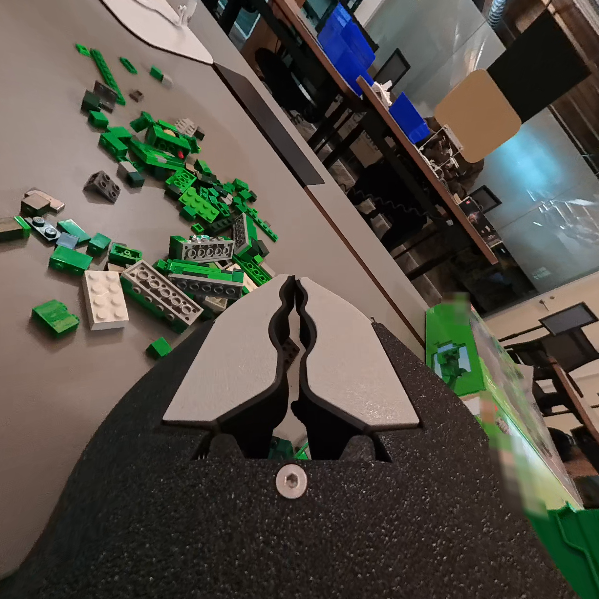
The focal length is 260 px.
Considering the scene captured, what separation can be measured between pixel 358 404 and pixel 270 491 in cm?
3.0

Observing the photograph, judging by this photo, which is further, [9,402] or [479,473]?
[9,402]

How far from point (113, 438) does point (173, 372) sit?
20 mm

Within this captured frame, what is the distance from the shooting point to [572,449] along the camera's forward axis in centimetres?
246.9

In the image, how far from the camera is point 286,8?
54.13 inches

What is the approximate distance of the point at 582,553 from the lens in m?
0.188

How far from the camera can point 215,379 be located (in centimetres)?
7.3

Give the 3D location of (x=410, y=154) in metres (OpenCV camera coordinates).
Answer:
(0.581, -0.761, 1.403)

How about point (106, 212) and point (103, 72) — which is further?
point (103, 72)

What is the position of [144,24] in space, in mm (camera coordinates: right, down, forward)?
(-198, -350, 334)

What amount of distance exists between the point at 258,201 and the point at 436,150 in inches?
60.31

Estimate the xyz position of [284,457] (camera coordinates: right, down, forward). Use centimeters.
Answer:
(-0.9, 9.8, 16.4)

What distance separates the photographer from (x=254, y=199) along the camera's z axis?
0.306 metres

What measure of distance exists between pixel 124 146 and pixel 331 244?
275mm

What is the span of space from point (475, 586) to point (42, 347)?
170 millimetres

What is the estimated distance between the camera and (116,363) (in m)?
0.140

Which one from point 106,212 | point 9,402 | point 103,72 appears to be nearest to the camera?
point 9,402

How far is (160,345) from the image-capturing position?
15.1cm

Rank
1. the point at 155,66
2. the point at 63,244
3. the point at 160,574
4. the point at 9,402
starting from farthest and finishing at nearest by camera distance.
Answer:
the point at 155,66 > the point at 63,244 > the point at 9,402 > the point at 160,574

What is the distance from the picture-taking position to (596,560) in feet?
0.598

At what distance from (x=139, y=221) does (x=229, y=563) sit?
0.692ft

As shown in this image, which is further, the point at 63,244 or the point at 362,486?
the point at 63,244

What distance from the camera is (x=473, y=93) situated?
47.91 inches
